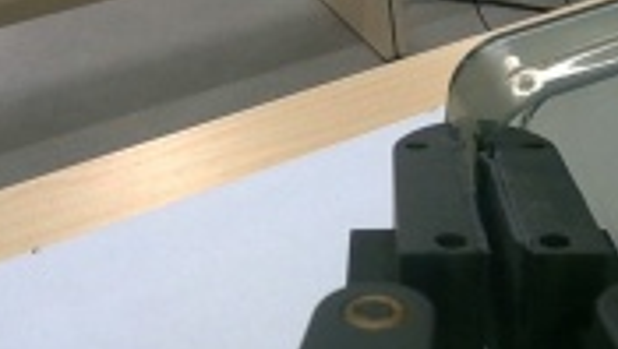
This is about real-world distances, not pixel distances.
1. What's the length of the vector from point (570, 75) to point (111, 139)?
It's about 176.9 cm.
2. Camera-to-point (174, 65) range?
The depth is 208.9 cm.
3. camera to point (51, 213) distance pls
Close to 41.9 cm.
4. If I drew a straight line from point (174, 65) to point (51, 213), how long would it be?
I'd say 171.2 cm.
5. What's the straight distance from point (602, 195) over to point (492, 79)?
Roughly 6.0 cm.
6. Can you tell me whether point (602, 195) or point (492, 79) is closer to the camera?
I'd say point (492, 79).
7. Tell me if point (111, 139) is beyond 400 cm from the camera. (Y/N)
N
